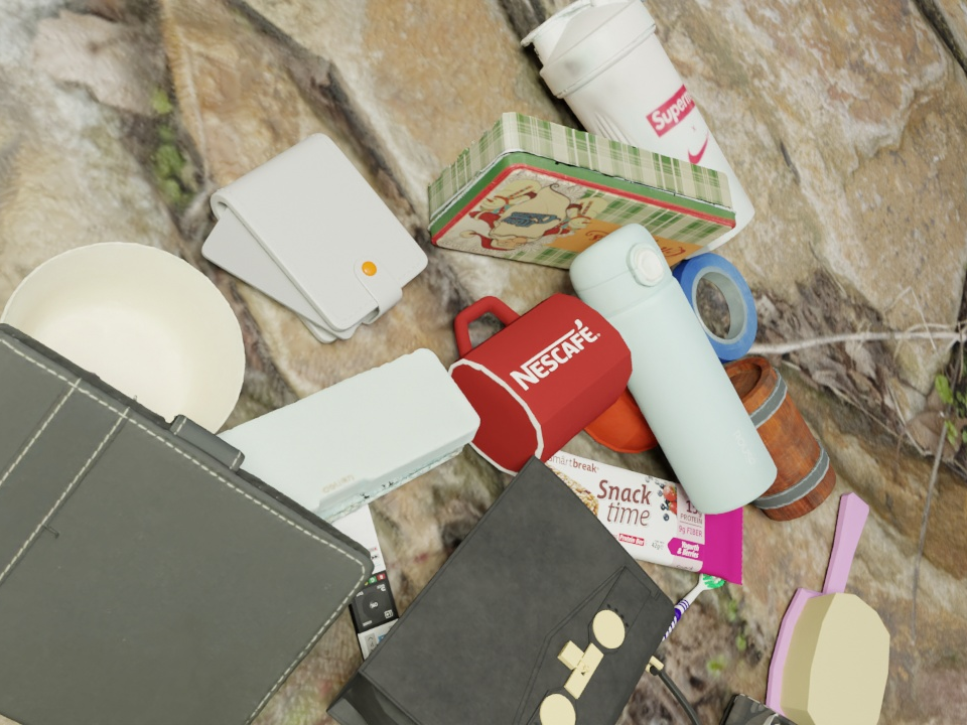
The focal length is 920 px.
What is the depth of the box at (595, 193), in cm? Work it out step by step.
Opposite edges: (438, 175), (734, 226)
Actual size ≈ 21.4 cm
Apparent size = sqrt((734 - 438)^2 + (226 - 175)^2) = 300 px
Distance = focal length * actual size / apparent size = 920 * 21.4 / 300 = 65.6 cm
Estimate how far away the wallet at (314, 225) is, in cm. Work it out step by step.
Opposite edges: (248, 172), (372, 322)
Actual size ≈ 12.1 cm
Apparent size = sqrt((372 - 248)^2 + (322 - 172)^2) = 195 px
Distance = focal length * actual size / apparent size = 920 * 12.1 / 195 = 57.1 cm
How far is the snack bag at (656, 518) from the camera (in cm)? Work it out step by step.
Opposite edges: (545, 463), (743, 518)
Actual size ≈ 14.9 cm
Apparent size = sqrt((743 - 545)^2 + (518 - 463)^2) = 205 px
Distance = focal length * actual size / apparent size = 920 * 14.9 / 205 = 66.9 cm
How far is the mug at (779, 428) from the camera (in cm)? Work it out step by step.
Opposite edges: (758, 356), (791, 520)
Actual size ≈ 13.6 cm
Apparent size = sqrt((791 - 758)^2 + (520 - 356)^2) = 167 px
Distance = focal length * actual size / apparent size = 920 * 13.6 / 167 = 74.9 cm
